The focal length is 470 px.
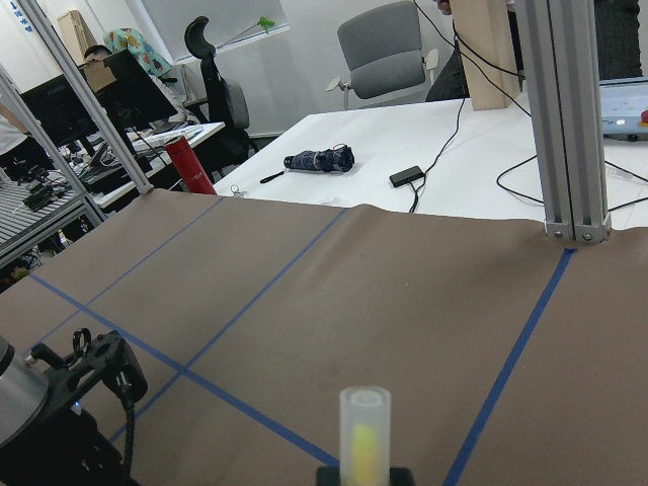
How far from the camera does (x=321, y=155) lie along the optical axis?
1.285 m

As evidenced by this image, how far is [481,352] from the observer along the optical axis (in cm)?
49.2

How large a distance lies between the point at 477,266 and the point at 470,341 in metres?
0.124

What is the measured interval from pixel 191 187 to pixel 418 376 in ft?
3.268

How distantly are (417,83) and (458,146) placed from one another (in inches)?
60.33

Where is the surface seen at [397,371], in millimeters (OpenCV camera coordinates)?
(81, 143, 515)

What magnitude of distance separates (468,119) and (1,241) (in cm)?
163.5

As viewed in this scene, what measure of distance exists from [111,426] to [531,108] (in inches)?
25.42

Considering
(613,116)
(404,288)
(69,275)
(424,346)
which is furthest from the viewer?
(69,275)

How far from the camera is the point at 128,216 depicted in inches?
50.92

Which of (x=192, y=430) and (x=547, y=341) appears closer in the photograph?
(x=547, y=341)

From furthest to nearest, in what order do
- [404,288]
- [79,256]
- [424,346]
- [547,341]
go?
[79,256] → [404,288] → [424,346] → [547,341]

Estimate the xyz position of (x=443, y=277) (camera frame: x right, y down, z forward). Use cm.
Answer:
(15.6, 4.8, 60.8)

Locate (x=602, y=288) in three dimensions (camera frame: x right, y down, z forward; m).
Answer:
(0.299, 0.050, 0.500)

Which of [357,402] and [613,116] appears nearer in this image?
[357,402]

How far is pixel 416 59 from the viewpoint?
245.3 cm

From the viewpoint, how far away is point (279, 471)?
1.538 feet

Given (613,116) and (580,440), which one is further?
(613,116)

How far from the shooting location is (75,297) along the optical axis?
99.3 centimetres

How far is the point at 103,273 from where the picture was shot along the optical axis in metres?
1.036

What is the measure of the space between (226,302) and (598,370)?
20.73 inches

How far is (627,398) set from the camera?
1.307ft

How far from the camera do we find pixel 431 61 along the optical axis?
2394mm
